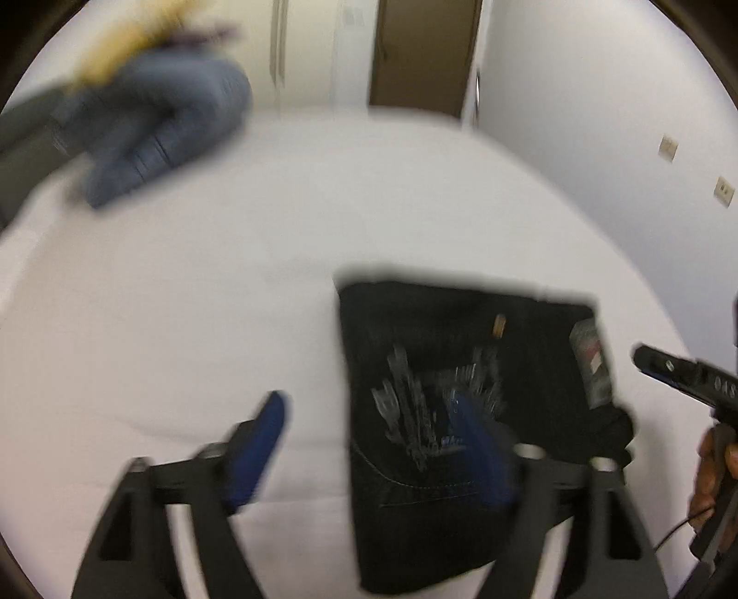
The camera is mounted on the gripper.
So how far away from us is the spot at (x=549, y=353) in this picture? 19.6 cm
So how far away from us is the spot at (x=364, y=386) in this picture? 17.8 cm
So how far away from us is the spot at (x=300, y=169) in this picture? 48.8 cm
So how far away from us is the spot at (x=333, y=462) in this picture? 17.8 cm
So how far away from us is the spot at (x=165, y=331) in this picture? 23.2 cm
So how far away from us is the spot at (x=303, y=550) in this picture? 13.4 cm
